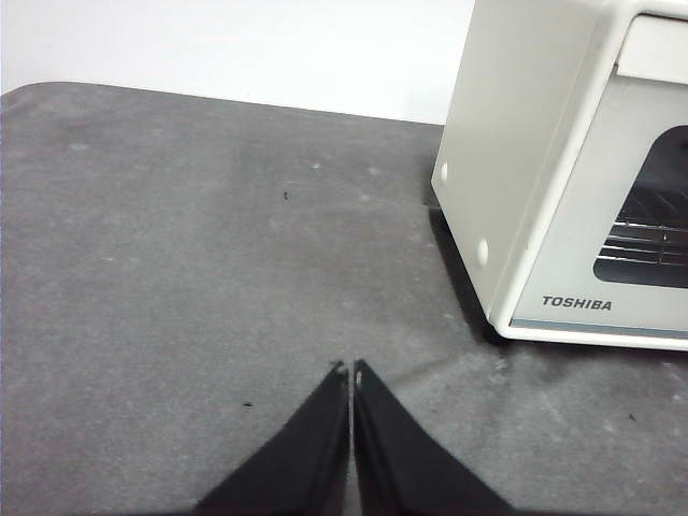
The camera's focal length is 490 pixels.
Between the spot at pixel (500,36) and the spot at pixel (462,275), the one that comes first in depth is the spot at pixel (500,36).
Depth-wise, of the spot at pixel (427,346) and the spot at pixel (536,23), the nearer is the spot at pixel (536,23).
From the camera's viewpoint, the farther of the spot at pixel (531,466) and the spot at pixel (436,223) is the spot at pixel (436,223).
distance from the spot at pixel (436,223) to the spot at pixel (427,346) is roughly 17.0 cm
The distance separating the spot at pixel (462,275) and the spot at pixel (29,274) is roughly 30.1 cm.
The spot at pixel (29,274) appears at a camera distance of 31.5 cm.
